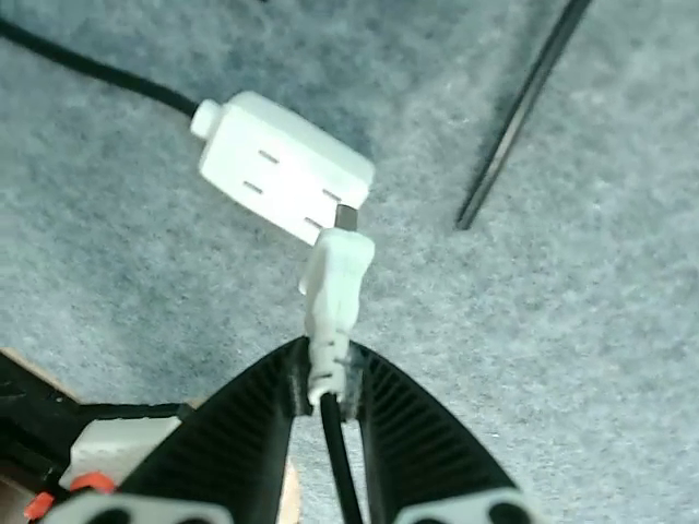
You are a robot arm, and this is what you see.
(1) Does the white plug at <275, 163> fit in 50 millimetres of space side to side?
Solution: Yes.
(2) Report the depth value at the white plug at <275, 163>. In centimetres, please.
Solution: 14.6 centimetres.
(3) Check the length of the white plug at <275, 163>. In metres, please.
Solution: 0.053 metres.
